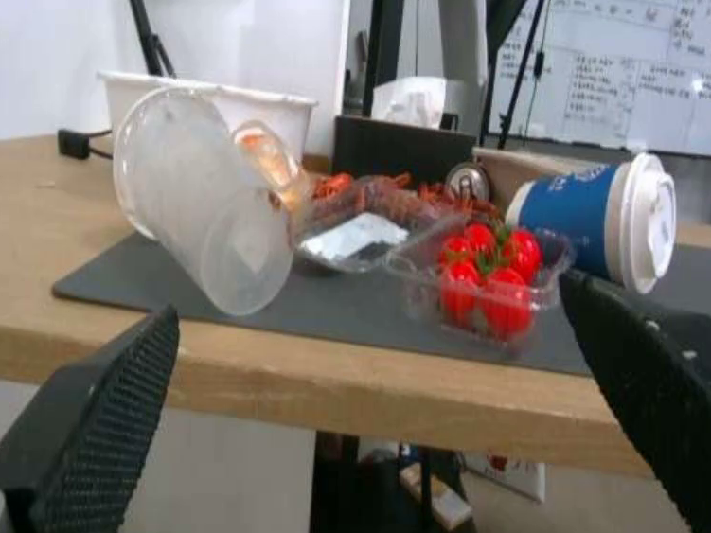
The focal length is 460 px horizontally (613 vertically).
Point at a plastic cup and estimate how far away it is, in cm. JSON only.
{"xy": [190, 193], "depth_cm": 24.7}
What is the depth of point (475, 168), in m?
0.54
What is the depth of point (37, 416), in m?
0.08
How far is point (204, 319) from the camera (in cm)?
24.5
